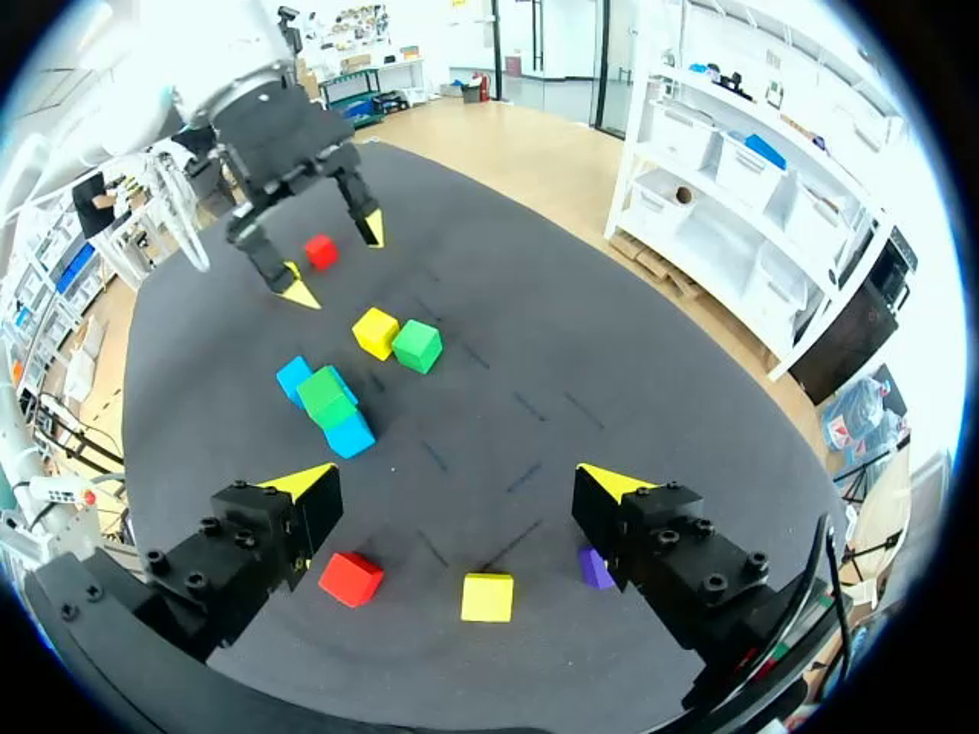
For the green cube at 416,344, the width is 4 cm.
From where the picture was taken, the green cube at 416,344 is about 26 cm away.
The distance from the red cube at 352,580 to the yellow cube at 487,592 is 9 cm.
